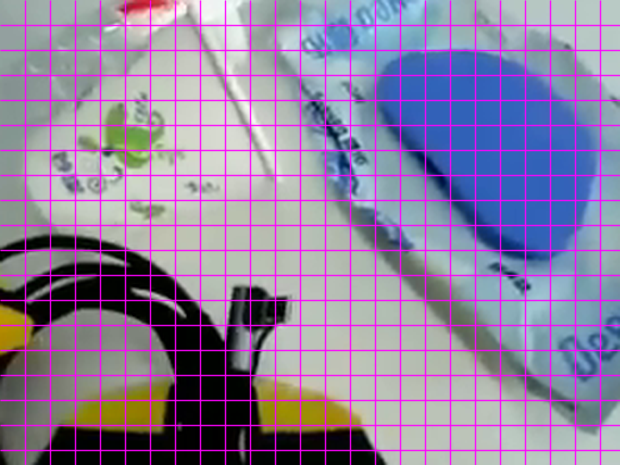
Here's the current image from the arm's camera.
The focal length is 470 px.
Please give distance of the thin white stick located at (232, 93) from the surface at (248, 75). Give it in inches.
~3.9 inches
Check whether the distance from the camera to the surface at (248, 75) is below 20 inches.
yep
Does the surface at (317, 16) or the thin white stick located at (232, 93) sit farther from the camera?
the surface at (317, 16)
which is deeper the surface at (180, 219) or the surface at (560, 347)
the surface at (180, 219)
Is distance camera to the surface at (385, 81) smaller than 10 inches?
yep
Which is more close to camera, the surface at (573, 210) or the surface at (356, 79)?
the surface at (573, 210)
